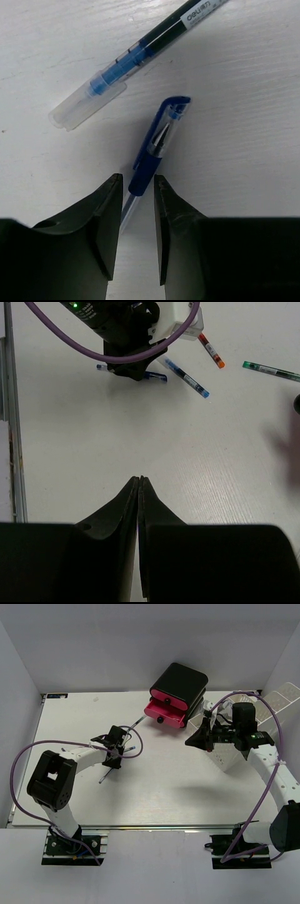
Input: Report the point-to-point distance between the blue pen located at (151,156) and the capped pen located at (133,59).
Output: The distance separating the blue pen located at (151,156) and the capped pen located at (133,59) is roughly 5.2 cm.
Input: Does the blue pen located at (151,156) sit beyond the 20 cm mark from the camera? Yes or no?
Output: No.
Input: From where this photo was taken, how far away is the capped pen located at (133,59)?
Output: Looking through the camera, the capped pen located at (133,59) is about 11.8 cm away.
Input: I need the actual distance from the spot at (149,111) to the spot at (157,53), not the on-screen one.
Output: The distance from the spot at (149,111) to the spot at (157,53) is 2.9 cm.
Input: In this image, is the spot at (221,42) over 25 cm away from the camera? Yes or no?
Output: No.
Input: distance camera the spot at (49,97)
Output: From the lens, the spot at (49,97) is about 13.7 cm away.
